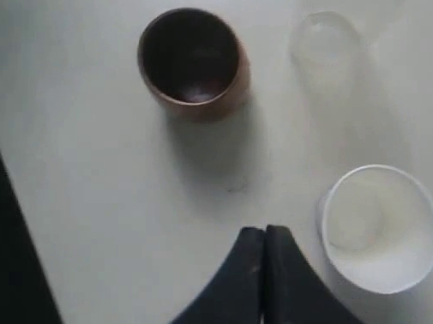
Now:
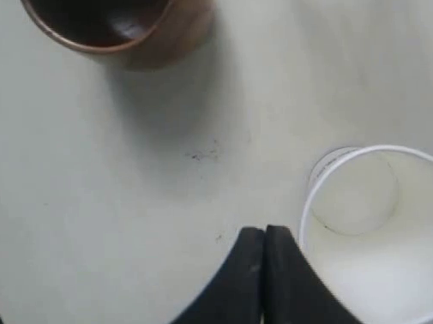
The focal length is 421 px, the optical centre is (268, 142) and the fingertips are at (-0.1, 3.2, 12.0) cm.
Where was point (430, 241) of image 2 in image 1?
[407, 242]
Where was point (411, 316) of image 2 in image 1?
[396, 287]
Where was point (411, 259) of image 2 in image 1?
[394, 258]
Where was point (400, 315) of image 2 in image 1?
[389, 287]
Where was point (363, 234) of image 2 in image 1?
[358, 250]
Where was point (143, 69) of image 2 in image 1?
[205, 121]
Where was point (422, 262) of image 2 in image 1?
[402, 258]
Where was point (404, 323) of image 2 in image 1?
[392, 290]
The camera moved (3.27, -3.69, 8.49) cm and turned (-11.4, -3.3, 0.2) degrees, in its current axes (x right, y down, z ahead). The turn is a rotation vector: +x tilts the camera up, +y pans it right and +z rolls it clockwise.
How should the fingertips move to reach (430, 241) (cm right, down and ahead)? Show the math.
Match in image 1: (407, 242)
Lens distortion: small
Without the rotation = (407, 242) rotated by (11.4, 3.3, -0.2) degrees = (431, 157)
Shift in y = 157 - 241 = -84 px
Pixels from centre = 157 - 142 = 15 px
Depth = (focal length * move down - pixels from centre * move ahead) / shift = (421 * (-3.69) - 15 * 8.49) / (-84) = (-1553.49 - 127.35) / (-84) = -1680.84 / (-84) = 20.0 cm
Right of the camera = (x - centre x) * depth / focal length = (430 - 268) * 20.0 / 421 = 7.7 cm
Down from the camera = (y - centre y) * depth / focal length = (241 - 142) * 20.0 / 421 = 4.7 cm
From the fingertips = (right, down, depth) - fingertips = (7.7, 4.7, 20.0) - (-0.1, 3.2, 12.0) = (7.8, 1.5, 8.0) cm
Would the fingertips close on that exact spot? no
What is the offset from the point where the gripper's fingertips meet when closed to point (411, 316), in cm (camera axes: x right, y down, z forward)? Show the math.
Match in image 1: (396, 287)
Lens distortion: small
Without the rotation = (396, 287) rotated by (11.4, 3.3, -0.2) degrees = (417, 200)
Shift in y = 200 - 316 = -116 px
Pixels from centre = 200 - 142 = 58 px
Depth = (focal length * move down - pixels from centre * move ahead) / shift = (421 * (-3.69) - 58 * 8.49) / (-116) = (-1553.49 - 492.42) / (-116) = -2045.91 / (-116) = 17.6 cm
Right of the camera = (x - centre x) * depth / focal length = (411 - 268) * 17.6 / 421 = 6.0 cm
Down from the camera = (y - centre y) * depth / focal length = (316 - 142) * 17.6 / 421 = 7.3 cm
From the fingertips = (right, down, depth) - fingertips = (6.0, 7.3, 17.6) - (-0.1, 3.2, 12.0) = (6.1, 4.1, 5.6) cm
Would the fingertips close on that exact spot? no
